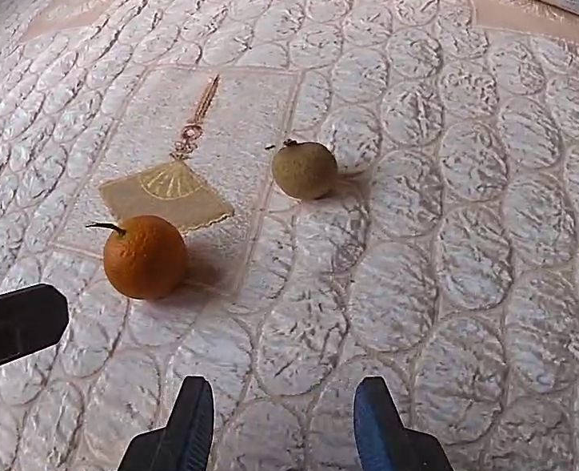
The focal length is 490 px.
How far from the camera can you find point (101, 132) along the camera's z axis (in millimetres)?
262

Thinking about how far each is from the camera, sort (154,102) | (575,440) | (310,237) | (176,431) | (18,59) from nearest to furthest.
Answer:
(176,431) < (575,440) < (310,237) < (154,102) < (18,59)

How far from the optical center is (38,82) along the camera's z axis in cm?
31.9

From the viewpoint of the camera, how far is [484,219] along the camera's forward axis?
18.1 centimetres

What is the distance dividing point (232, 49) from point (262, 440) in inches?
8.69

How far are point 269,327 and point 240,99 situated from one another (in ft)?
0.428

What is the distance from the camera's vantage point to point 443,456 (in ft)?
0.283

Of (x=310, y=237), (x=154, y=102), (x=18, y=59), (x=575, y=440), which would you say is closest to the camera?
(x=575, y=440)

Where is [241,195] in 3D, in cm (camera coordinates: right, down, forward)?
(-2.1, -1.8, 21.3)

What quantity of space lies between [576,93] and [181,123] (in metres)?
0.202

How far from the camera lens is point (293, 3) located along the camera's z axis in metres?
0.297

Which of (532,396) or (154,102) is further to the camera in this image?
(154,102)

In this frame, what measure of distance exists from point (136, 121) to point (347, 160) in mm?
126

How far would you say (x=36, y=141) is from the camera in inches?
10.75

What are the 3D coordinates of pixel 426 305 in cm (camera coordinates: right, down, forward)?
(4.8, 2.4, 16.6)

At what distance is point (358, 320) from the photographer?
16.9cm

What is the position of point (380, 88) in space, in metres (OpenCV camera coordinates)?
(0.045, -0.073, 0.233)

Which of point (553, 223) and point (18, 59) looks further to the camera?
point (18, 59)

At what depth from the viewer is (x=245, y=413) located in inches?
6.24

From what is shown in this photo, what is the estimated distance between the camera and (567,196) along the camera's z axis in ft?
0.582

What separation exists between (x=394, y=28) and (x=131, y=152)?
0.162 meters

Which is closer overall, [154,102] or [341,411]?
[341,411]

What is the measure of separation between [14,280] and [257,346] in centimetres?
13.2
